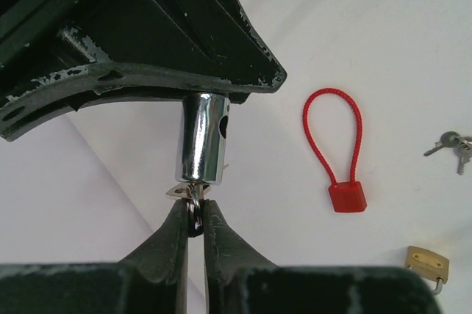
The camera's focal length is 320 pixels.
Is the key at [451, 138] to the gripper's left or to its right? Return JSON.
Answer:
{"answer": "right"}
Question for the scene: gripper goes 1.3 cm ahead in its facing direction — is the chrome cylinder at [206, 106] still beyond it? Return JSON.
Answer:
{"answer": true}
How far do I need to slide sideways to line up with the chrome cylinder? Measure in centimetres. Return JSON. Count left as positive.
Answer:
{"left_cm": -0.4}
